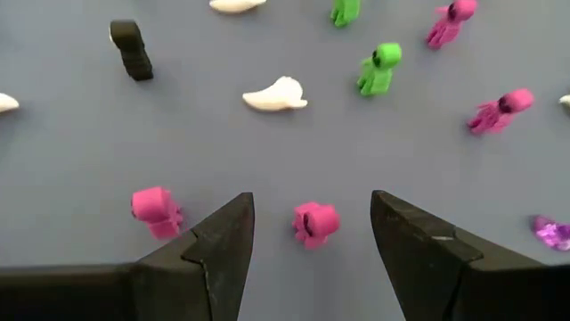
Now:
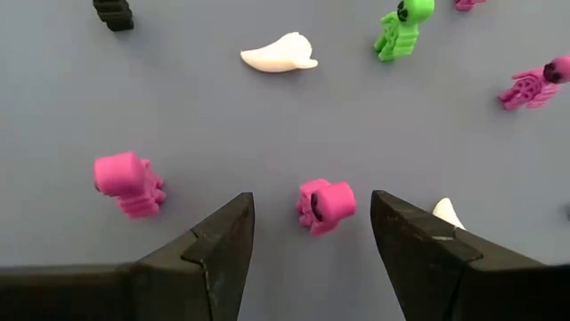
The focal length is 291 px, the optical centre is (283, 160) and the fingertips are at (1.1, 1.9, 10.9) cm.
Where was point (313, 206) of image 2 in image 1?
[305, 224]
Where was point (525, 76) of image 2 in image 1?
[486, 106]
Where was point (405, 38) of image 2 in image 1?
[380, 80]
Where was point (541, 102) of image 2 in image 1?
[500, 128]
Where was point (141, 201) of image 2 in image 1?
[166, 225]
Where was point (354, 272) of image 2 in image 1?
[343, 280]
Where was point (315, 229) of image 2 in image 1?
[308, 244]
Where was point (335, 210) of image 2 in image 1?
[323, 227]
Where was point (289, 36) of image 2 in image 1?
[283, 80]
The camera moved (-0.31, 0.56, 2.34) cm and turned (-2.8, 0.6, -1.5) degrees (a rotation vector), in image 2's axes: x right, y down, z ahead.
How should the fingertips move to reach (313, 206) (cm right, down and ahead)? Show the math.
Same point in image 1: (305, 224)
Lens distortion: small, but the point shifts too little to triangulate reliably
Depth by eye ~ 10.0 cm
Right of the camera = (x - centre x) * depth / focal length = (313 - 283) * 10.0 / 291 = 1.0 cm
Down from the camera = (y - centre y) * depth / focal length = (206 - 160) * 10.0 / 291 = 1.6 cm
From the fingertips = (right, down, depth) - fingertips = (1.0, 1.6, 10.0) - (1.1, 1.9, 10.9) = (-0.1, -0.3, -0.9) cm
If I closed now, would that point be between the fingertips? yes
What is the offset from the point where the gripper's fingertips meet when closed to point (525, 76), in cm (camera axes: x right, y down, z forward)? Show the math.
Same point in image 1: (486, 106)
Lens distortion: small
Without the rotation = (486, 106) rotated by (2.8, -0.6, 1.5) degrees = (485, 97)
Disparity in x = 485 - 525 = -40 px
Pixels from centre = 485 - 283 = 202 px
Depth = (focal length * move right - pixels from centre * move ahead) / disparity = (291 * (-0.31) - 202 * 2.34) / (-40) = (-90.21 - 472.68) / (-40) = -562.89 / (-40) = 14.1 cm
Right of the camera ~ 11.9 cm
Down from the camera ~ -4.1 cm
From the fingertips = (right, down, depth) - fingertips = (11.9, -4.1, 14.1) - (1.1, 1.9, 10.9) = (10.8, -6.0, 3.2) cm
If I closed now, would that point be between the fingertips? no
